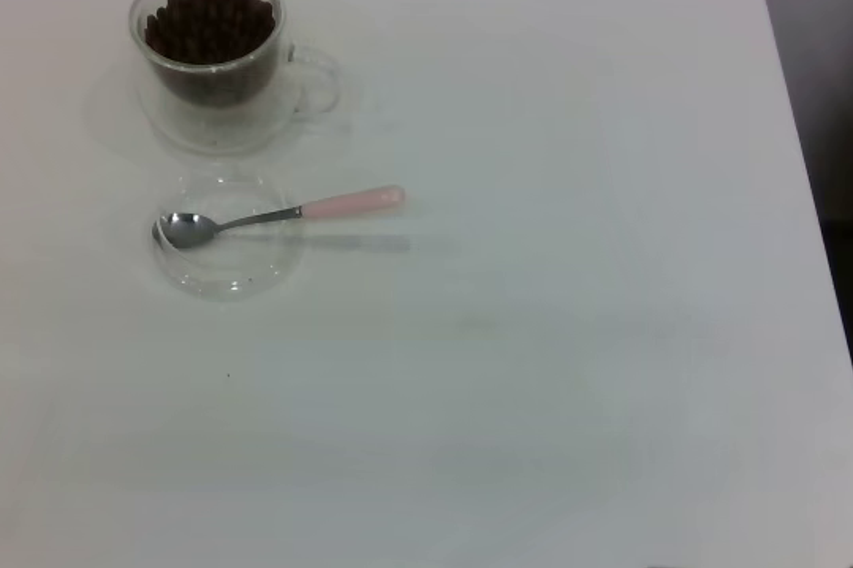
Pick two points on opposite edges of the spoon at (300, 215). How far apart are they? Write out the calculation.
True size ≈ 14.1 cm
Edge pixels: (162, 234), (401, 203)
Size in the image = √((401 − 162)² + (234 − 203)²) = 241 px
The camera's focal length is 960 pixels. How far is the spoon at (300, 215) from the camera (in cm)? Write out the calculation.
Distance = focal length × true size / size in the image = 960 × 14.1 / 241 = 56.2 cm
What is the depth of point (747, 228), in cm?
57.6
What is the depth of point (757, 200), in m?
0.586
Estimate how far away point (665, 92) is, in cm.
62.7
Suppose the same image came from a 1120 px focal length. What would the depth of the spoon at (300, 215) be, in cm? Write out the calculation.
Distance = focal length × true size / size in the image = 1120 × 14.1 / 241 = 65.5 cm
